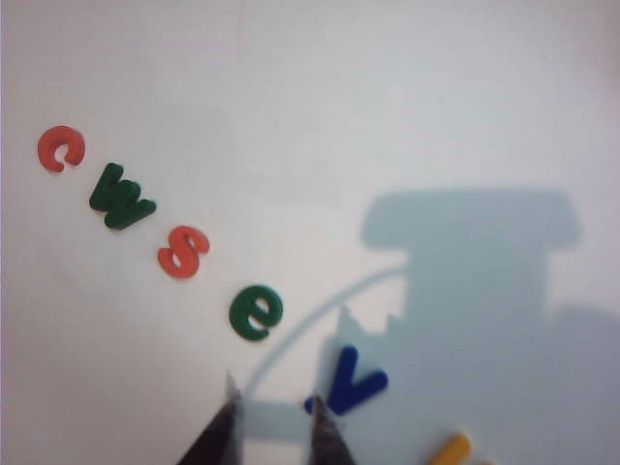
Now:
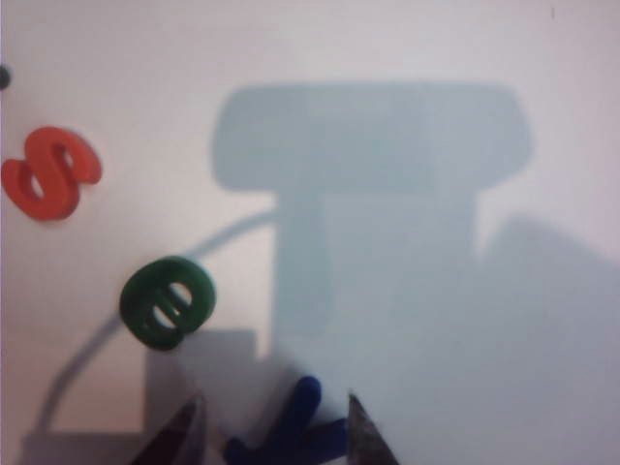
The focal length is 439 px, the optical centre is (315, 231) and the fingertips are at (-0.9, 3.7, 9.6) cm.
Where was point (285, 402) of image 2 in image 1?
[337, 365]
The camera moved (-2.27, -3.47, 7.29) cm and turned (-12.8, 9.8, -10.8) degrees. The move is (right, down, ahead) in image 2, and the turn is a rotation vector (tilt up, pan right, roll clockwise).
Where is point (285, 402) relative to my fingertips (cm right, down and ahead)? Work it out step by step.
Match in image 1: (337, 365)
Lens distortion: small
Without the rotation = (337, 365) rotated by (12.8, -9.8, 10.8) degrees = (247, 259)
Disparity in y = 259 - 402 = -143 px
Pixels from centre = 259 - 231 = 28 px
Depth = (focal length × move down - pixels from centre × move ahead) / disparity = (439 × (-3.47) - 28 × 7.29) / (-143) = (-1523.33 - 204.12) / (-143) = -1727.45 / (-143) = 12.1 cm
Right of the camera = (x - centre x) × depth / focal length = (285 - 315) × 12.1 / 439 = -0.8 cm
Down from the camera = (y - centre y) × depth / focal length = (402 - 231) × 12.1 / 439 = 4.7 cm
Offset = (right, down, depth) - fingertips = (-0.8, 4.7, 12.1) - (-0.9, 3.7, 9.6) = (0.1, 1.0, 2.5) cm
Between the fingers? no
